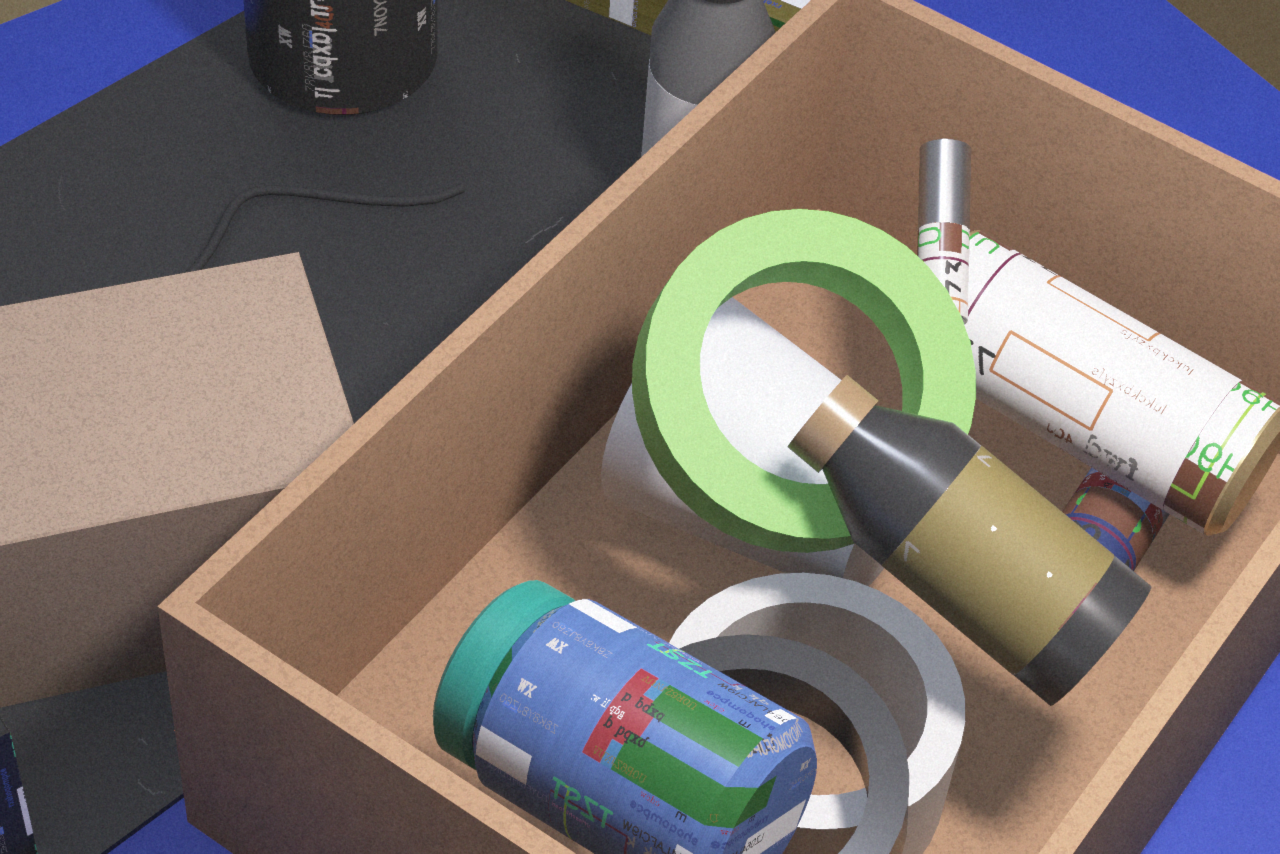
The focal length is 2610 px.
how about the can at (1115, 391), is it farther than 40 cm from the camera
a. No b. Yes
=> b.
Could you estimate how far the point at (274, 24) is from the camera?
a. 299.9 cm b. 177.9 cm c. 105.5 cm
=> c.
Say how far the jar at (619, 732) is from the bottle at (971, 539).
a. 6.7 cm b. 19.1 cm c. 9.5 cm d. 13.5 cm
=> d.
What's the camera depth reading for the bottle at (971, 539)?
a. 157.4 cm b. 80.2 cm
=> b.
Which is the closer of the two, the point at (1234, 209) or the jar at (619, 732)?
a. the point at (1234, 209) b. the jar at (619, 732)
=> b.
